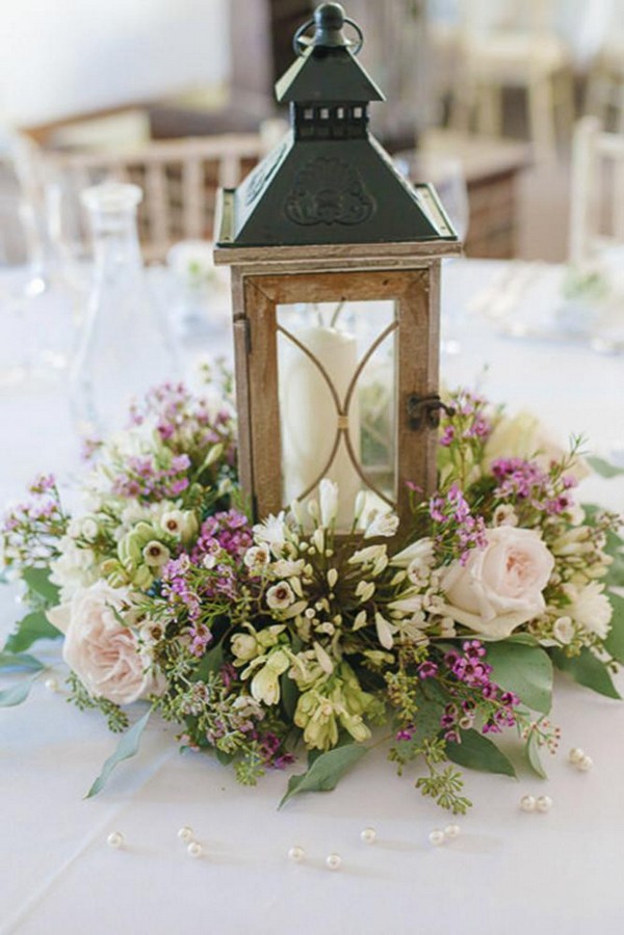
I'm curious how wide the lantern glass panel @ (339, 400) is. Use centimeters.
It's about 8.4 centimeters across.
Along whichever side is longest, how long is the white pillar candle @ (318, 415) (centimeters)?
I make the white pillar candle @ (318, 415) about 14.9 centimeters.
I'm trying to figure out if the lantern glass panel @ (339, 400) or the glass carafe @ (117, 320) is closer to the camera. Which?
The lantern glass panel, it seems.
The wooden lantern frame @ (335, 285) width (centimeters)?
Maybe 14.9 centimeters.
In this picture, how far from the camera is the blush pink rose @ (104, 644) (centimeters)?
123.9 centimeters.
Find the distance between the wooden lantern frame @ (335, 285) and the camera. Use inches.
It's 48.2 inches away.
